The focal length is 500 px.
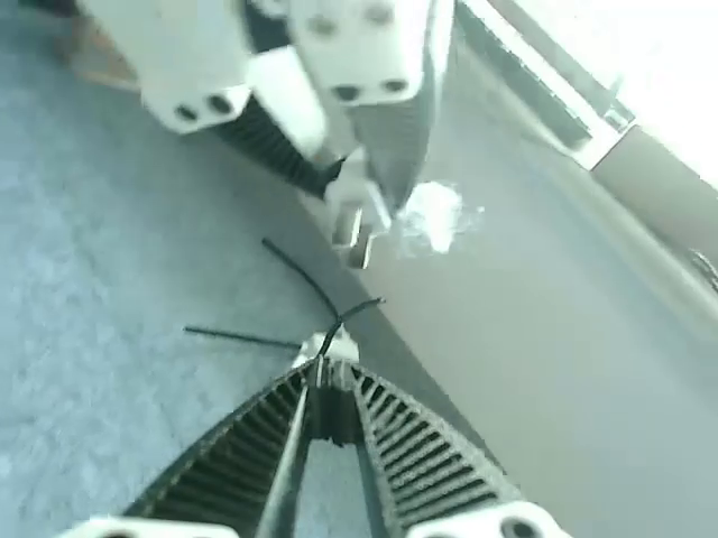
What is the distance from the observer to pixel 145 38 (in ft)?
0.353

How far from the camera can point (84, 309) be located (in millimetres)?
377

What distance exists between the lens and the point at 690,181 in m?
0.388

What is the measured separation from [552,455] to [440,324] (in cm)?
17.2

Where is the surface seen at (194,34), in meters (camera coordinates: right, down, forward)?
(-0.037, -0.049, 0.106)

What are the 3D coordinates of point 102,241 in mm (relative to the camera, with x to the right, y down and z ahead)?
(-227, -23, 427)

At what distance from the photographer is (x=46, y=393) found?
322mm

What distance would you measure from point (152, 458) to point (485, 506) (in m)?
0.318

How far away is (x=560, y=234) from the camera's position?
0.469 meters

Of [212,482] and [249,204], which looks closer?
[212,482]

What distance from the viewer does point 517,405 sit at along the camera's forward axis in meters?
0.526

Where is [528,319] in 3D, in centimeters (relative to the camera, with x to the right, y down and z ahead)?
(15.6, 5.1, 50.7)

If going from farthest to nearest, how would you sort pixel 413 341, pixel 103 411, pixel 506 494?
pixel 413 341
pixel 103 411
pixel 506 494

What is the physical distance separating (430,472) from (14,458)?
11.94 inches

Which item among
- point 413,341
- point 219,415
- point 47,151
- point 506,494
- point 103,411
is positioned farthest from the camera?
point 413,341

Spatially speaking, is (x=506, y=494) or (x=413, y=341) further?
(x=413, y=341)

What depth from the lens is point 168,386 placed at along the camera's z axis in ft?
1.242

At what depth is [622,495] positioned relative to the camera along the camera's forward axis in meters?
0.482

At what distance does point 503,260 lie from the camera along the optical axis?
1.668 ft

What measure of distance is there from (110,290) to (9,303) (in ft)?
0.227

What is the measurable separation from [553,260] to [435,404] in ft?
0.628

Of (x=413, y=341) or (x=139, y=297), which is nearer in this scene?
(x=139, y=297)
